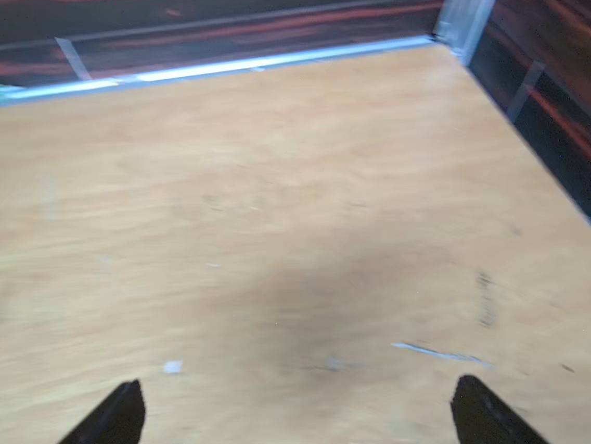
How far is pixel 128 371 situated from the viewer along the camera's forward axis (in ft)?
0.792

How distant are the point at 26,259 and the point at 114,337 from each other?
0.354ft

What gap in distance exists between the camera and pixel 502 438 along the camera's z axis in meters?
0.077

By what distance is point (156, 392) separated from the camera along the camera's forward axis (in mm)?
235

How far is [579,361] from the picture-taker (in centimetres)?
24.9

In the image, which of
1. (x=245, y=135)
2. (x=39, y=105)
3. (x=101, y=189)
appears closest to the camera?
(x=101, y=189)

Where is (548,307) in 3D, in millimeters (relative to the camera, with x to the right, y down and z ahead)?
(188, 58, 269)

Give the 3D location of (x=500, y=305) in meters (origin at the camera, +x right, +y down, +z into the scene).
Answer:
(0.153, 0.057, 0.269)

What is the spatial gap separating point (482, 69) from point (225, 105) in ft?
1.082

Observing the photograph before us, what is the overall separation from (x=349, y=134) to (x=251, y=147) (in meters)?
0.104

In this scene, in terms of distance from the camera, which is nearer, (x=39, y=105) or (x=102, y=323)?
(x=102, y=323)

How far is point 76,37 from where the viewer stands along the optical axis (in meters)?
0.382

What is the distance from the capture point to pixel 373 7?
0.414 meters

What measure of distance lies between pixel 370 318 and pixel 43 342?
235 millimetres

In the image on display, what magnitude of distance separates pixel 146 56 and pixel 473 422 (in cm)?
46.1

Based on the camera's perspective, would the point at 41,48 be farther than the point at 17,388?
Yes

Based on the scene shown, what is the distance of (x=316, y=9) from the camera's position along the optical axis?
40.3 centimetres

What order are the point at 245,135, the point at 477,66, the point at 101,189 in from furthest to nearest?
the point at 477,66
the point at 245,135
the point at 101,189

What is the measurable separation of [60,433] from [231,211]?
182 millimetres

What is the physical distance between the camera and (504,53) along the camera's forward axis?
1.337ft

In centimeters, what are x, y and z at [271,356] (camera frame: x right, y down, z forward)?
(-1.7, 8.6, 24.8)

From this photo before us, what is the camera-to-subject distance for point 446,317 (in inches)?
10.38

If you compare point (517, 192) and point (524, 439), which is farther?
point (517, 192)
